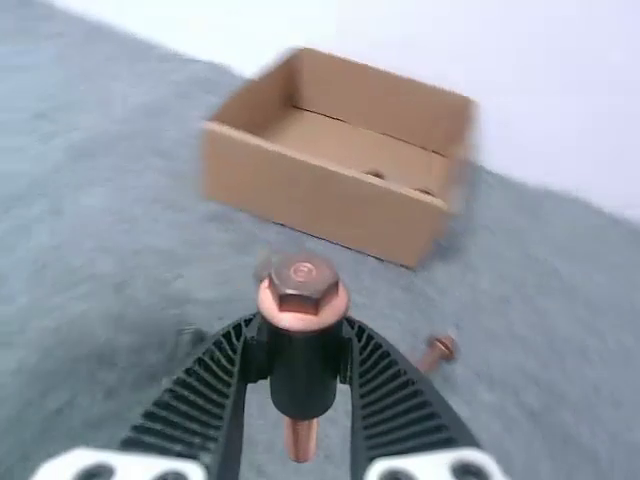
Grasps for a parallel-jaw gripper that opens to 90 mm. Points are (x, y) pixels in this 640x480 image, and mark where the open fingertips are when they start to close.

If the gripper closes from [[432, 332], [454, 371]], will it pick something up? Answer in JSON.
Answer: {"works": true}

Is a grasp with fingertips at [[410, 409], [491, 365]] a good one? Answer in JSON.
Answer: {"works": false, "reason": "misses"}

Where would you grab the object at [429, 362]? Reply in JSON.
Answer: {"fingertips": [[415, 332], [449, 380]]}

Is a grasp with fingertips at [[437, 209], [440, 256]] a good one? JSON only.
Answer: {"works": false, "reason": "finger_hits_object"}

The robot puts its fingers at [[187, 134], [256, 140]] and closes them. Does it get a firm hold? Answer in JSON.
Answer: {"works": true}

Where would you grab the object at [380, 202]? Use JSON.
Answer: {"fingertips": [[432, 154], [481, 170]]}

